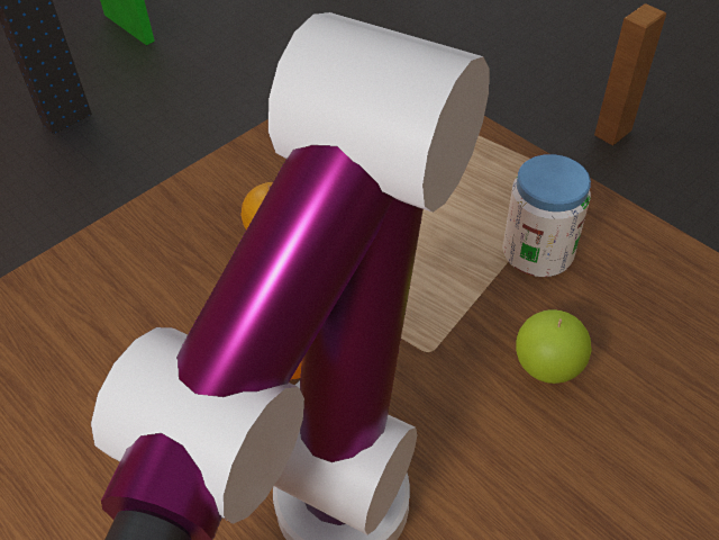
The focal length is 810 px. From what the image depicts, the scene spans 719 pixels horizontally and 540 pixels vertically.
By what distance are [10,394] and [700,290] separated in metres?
0.734

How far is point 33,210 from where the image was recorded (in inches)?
91.79

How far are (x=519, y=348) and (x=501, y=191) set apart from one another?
262 millimetres

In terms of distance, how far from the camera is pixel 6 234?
2273 mm

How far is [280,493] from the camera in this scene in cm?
70.2

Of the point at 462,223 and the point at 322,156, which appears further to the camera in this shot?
the point at 462,223

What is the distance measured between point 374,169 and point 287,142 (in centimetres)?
5.8

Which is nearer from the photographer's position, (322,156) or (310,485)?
(322,156)

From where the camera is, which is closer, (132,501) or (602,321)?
(132,501)

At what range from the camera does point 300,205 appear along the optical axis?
457mm

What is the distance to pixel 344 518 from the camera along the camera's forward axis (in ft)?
2.039

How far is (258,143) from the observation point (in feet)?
3.461

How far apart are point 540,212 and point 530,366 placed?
15.9 cm

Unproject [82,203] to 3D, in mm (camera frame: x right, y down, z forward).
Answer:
(-806, -195, 2348)

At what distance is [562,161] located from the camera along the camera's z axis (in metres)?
0.845

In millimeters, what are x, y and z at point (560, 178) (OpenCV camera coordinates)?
(206, -94, 829)

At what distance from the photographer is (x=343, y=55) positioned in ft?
1.449

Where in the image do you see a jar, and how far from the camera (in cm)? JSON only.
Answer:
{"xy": [546, 215], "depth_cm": 82.0}
